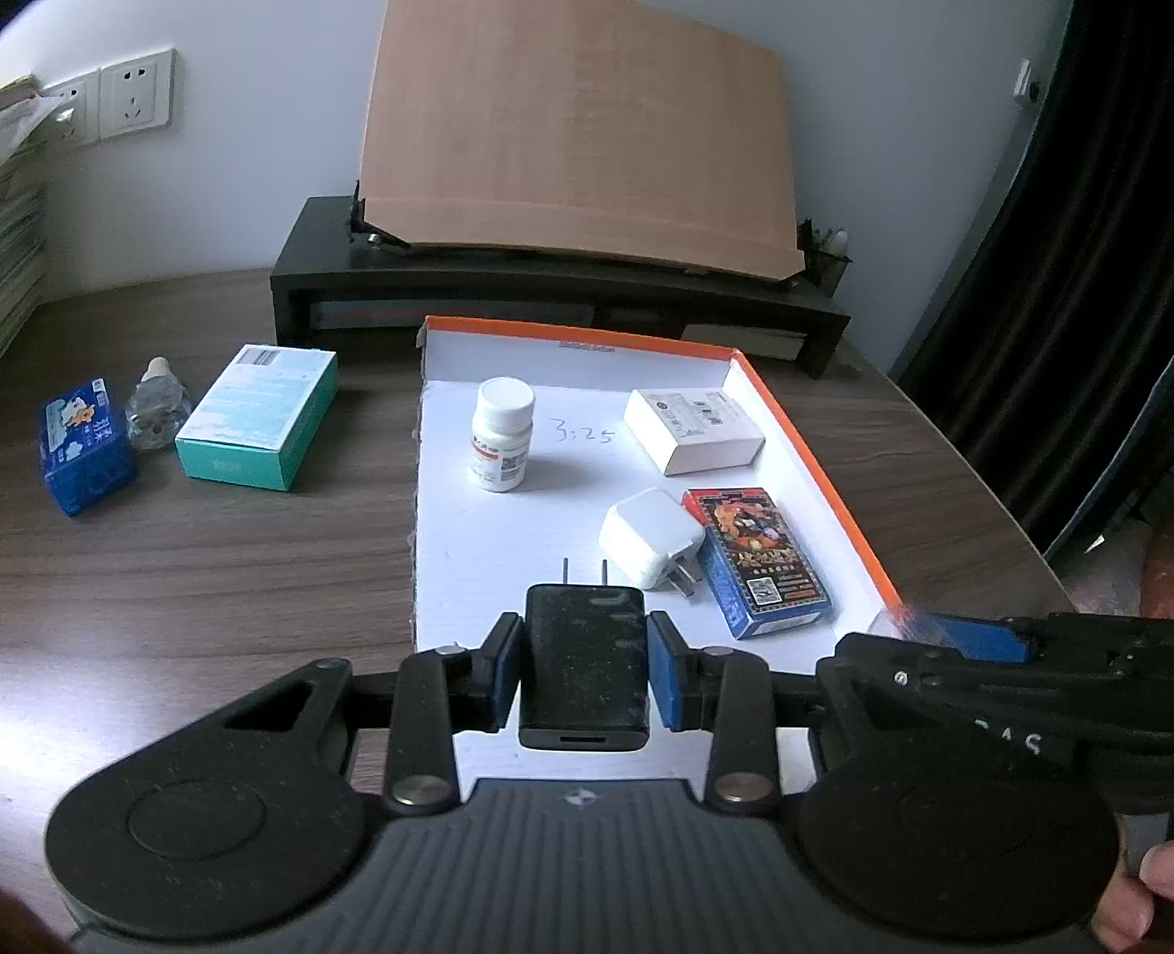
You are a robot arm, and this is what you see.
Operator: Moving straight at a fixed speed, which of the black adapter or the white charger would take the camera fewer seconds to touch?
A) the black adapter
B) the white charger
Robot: A) the black adapter
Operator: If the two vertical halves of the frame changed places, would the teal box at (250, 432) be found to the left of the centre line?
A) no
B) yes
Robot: A) no
